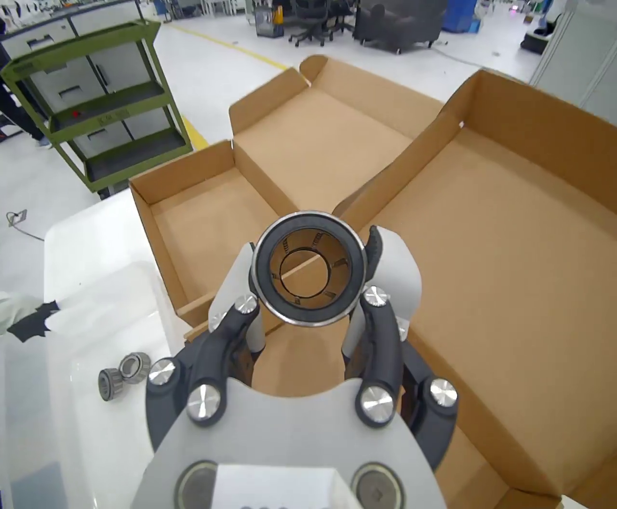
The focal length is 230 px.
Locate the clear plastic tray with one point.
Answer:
[97, 289]

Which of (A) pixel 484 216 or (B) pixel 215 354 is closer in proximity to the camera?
(B) pixel 215 354

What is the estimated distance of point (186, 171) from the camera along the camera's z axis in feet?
1.514

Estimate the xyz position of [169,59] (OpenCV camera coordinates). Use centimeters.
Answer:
(-173.0, -239.6, 284.6)

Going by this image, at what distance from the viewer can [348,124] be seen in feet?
1.304

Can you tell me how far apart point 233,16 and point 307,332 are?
593.9 centimetres

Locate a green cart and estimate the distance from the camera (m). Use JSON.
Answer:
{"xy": [97, 96], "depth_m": 1.242}

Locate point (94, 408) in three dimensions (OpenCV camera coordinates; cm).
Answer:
(-26.2, 20.7, 26.6)

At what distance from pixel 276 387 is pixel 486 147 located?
354mm

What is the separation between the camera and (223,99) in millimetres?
2055

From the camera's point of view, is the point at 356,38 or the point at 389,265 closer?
the point at 389,265

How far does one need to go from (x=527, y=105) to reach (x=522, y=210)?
94 millimetres

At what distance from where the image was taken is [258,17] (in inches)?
121.30

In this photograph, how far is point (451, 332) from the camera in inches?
8.48

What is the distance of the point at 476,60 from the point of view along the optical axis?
2562 millimetres

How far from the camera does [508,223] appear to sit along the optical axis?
20.9 centimetres

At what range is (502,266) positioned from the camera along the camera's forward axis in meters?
0.205

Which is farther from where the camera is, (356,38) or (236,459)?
(356,38)

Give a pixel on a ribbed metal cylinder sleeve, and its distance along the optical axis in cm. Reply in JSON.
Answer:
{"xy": [262, 262], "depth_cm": 10.4}

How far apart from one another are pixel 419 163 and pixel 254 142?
30.9 centimetres
